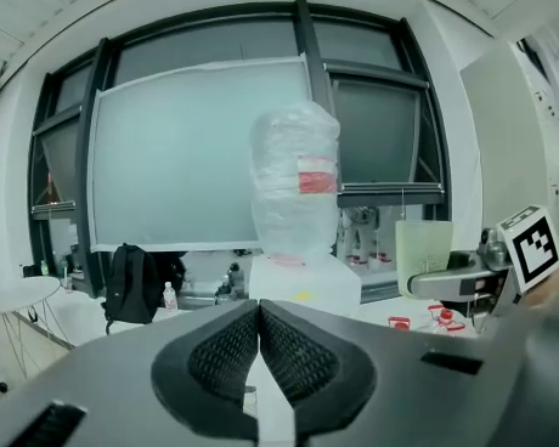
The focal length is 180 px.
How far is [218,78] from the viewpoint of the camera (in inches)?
36.50

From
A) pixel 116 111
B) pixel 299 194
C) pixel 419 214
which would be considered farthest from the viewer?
pixel 419 214

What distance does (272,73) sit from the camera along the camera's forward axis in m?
0.95

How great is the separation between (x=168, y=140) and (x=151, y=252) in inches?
29.50

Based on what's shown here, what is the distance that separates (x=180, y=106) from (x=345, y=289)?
51.79 inches

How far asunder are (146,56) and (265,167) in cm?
164.3

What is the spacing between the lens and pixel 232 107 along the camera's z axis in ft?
3.16

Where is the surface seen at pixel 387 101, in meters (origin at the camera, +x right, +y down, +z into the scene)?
(0.795, -0.844, 1.063)

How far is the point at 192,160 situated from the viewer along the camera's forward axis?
0.99 meters

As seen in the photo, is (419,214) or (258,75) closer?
(258,75)

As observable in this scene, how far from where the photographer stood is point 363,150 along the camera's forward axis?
3.654 ft

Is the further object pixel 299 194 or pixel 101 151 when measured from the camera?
pixel 101 151

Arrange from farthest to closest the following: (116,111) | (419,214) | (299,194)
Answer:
1. (419,214)
2. (116,111)
3. (299,194)

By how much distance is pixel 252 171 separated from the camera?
1.669 feet

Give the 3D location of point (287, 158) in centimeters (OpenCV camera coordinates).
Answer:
(2.2, -16.2, 44.0)

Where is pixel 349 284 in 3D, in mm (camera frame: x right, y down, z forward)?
(186, 163, 471)

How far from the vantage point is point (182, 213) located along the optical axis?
1023 millimetres

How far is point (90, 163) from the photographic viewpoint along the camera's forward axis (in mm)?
886

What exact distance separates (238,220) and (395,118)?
1317mm

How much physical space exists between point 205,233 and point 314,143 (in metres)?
0.86

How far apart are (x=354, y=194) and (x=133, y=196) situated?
1.40 metres

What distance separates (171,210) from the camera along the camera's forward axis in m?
1.01

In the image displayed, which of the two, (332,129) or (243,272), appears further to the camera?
(243,272)
